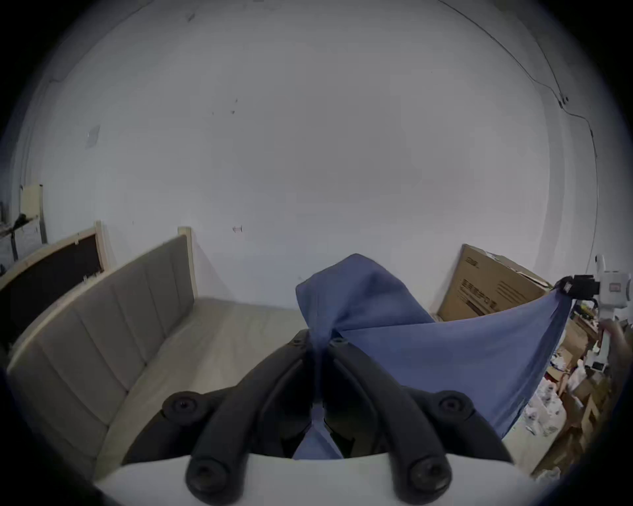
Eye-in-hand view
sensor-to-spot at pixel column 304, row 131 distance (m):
0.688
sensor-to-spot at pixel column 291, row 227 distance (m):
0.830
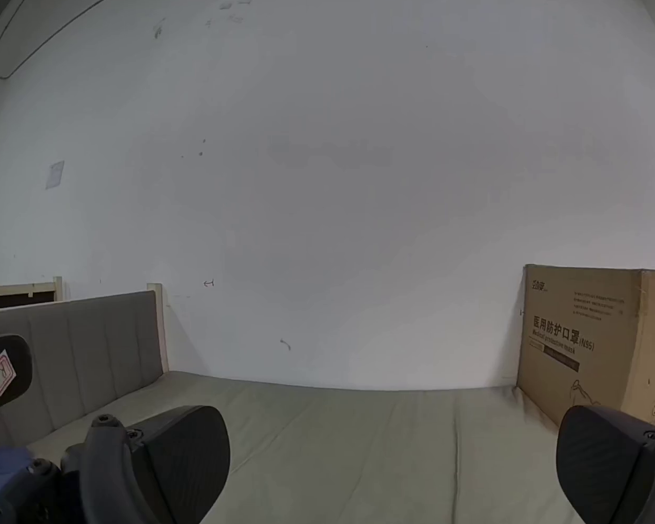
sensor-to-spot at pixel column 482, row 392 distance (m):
0.942
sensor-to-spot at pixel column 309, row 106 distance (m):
1.124
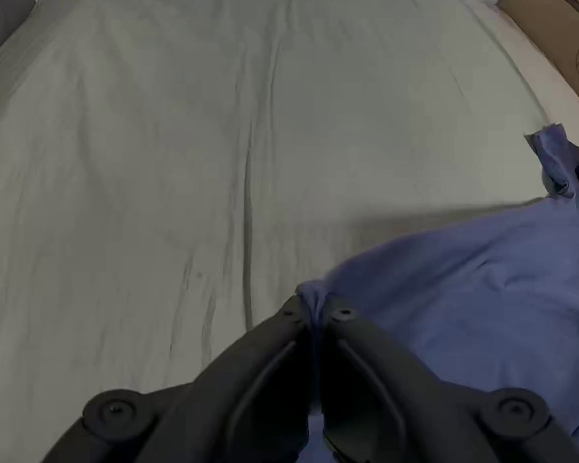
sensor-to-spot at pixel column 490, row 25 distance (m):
0.476
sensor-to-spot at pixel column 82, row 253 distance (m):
0.201
